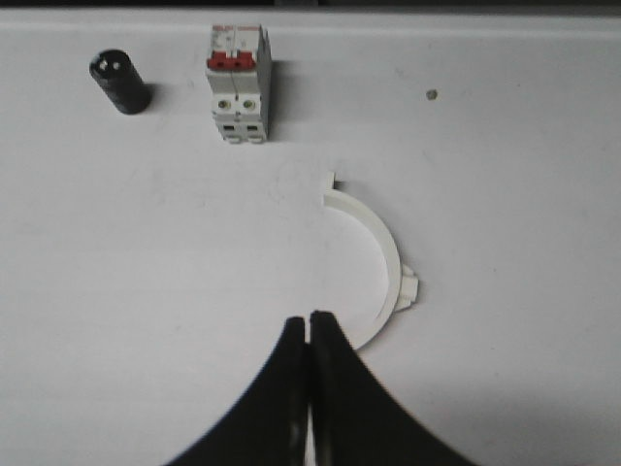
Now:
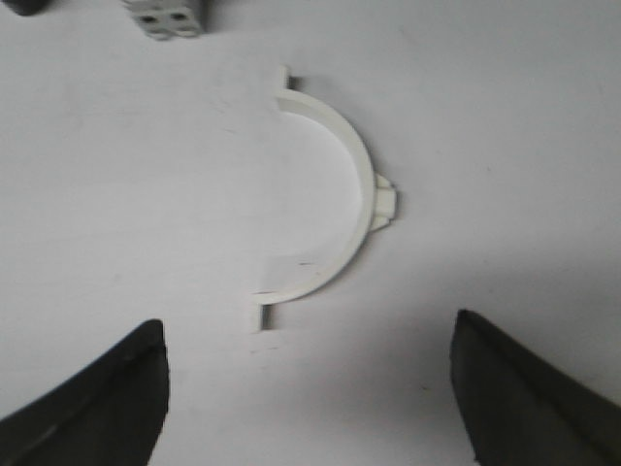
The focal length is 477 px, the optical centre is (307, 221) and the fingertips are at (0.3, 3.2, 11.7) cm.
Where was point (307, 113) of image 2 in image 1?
[346, 209]
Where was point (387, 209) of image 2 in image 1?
[410, 293]
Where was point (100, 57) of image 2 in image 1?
[183, 152]
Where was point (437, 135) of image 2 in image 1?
[453, 236]
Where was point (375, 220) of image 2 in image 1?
[399, 302]
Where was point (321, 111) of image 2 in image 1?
[359, 208]
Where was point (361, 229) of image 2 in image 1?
[387, 308]
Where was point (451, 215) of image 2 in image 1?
[464, 304]
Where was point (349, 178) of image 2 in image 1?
[378, 265]
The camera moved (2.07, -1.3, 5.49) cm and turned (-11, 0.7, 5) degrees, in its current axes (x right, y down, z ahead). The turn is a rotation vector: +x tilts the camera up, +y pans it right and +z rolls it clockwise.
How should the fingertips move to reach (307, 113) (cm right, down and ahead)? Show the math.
In image 1: (346, 209)
Lens distortion: small
Corrected for the turn = (346, 209) rotated by (11, -0.7, -5) degrees = (336, 113)
Shift in x = 336 - 307 = 29 px
Pixels from centre = 336 - 307 = 29 px
Depth = (focal length * move right - pixels from centre * move ahead) / shift = (477 * 2.07 - 29 * 5.49) / 29 = (987.39 - 159.21) / 29 = 828.18 / 29 = 28.6 cm
Right of the camera = (x - centre x) * depth / focal length = (307 - 307) * 28.6 / 477 = 0.0 cm
Down from the camera = (y - centre y) * depth / focal length = (113 - 221) * 28.6 / 477 = -6.5 cm
Offset = (right, down, depth) - fingertips = (0.0, -6.5, 28.6) - (0.3, 3.2, 11.7) = (-0.3, -9.7, 16.9) cm
Would closing now pinch that exact spot? no
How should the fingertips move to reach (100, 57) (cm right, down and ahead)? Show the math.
In image 1: (183, 152)
Lens distortion: small
Corrected for the turn = (183, 152) rotated by (11, -0.7, -5) degrees = (161, 66)
Shift in x = 161 - 100 = 61 px
Pixels from centre = 161 - 307 = -146 px
Depth = (focal length * move right - pixels from centre * move ahead) / shift = (477 * 2.07 - (-146) * 5.49) / 61 = (987.39 - (-801.54)) / 61 = 1788.93 / 61 = 29.3 cm
Right of the camera = (x - centre x) * depth / focal length = (100 - 307) * 29.3 / 477 = -12.7 cm
Down from the camera = (y - centre y) * depth / focal length = (57 - 221) * 29.3 / 477 = -10.1 cm
Offset = (right, down, depth) - fingertips = (-12.7, -10.1, 29.3) - (0.3, 3.2, 11.7) = (-13.0, -13.3, 17.6) cm
Would closing now pinch that exact spot? no
